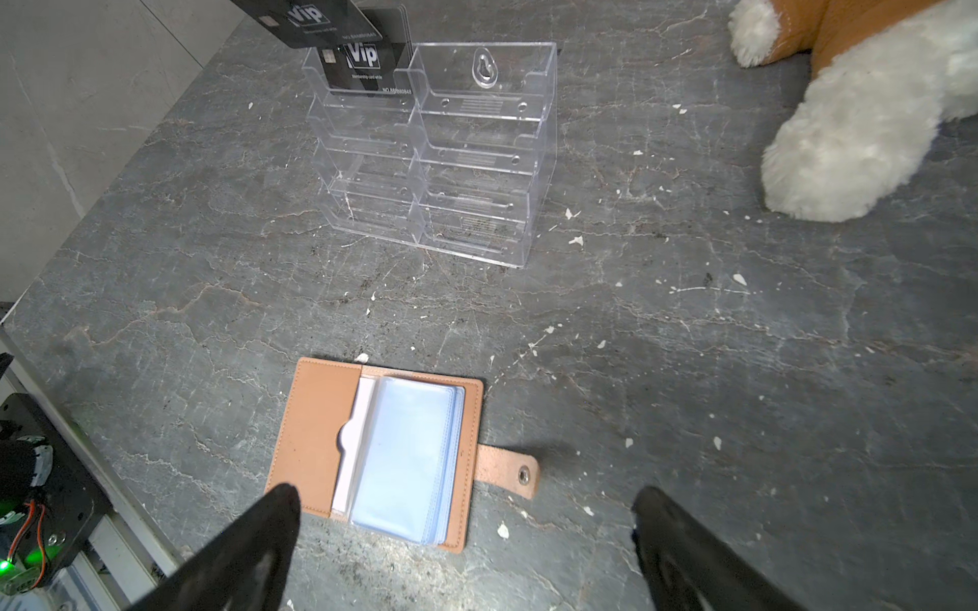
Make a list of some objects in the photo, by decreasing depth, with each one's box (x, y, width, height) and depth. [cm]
1. black VIP card: [317, 6, 95, 88]; 26.9 cm
2. brown leather card holder: [266, 357, 273, 196]; 26.3 cm

